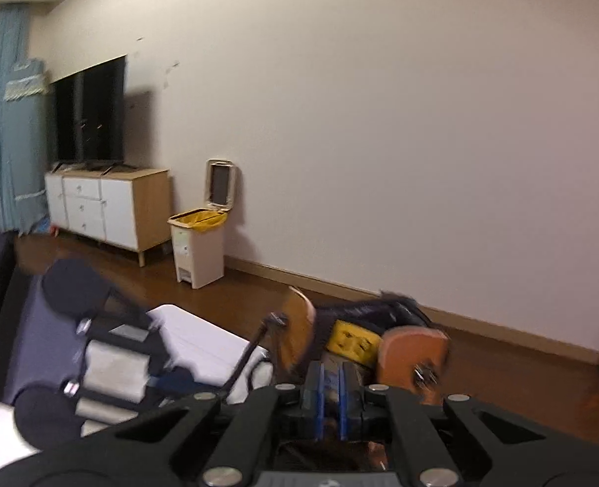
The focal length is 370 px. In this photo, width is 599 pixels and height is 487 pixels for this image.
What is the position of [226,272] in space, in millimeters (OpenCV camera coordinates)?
(-447, 172, 2219)

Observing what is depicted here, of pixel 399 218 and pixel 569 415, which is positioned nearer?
pixel 569 415

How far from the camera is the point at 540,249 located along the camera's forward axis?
1417 millimetres

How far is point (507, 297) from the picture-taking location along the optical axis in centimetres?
154.9

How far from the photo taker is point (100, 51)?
94.46 inches

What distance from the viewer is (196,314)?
1.757 metres

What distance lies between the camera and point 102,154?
2.311m

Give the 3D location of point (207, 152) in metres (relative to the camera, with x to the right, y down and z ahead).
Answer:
(-0.558, -0.561, 2.147)

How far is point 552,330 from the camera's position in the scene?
146.0 centimetres

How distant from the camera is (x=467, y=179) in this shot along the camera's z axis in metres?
1.514

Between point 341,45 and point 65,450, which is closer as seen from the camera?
point 65,450

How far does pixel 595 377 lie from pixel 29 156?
4314 mm

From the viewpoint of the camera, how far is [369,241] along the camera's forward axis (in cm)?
182.6

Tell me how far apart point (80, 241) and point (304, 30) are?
2.296 m

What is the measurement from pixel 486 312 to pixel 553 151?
0.847 m

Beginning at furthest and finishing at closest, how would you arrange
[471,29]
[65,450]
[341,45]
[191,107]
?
[191,107] > [341,45] > [471,29] > [65,450]

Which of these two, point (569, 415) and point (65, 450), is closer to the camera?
point (65, 450)

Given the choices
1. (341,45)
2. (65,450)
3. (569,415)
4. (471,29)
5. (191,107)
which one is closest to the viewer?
(65,450)

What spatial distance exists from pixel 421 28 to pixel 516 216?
0.963 metres

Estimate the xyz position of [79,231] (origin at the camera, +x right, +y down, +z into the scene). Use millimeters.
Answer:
(-1644, -139, 2403)

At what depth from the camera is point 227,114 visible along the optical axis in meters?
2.012

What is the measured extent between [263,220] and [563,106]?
5.433 ft

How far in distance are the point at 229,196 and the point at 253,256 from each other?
38.6cm
